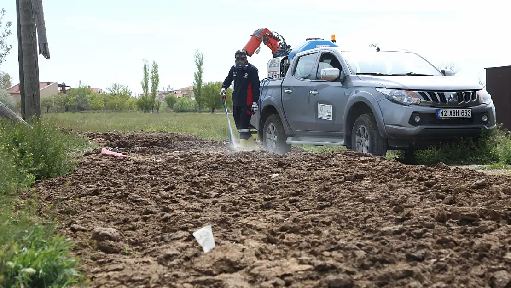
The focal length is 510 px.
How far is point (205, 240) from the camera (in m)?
3.951
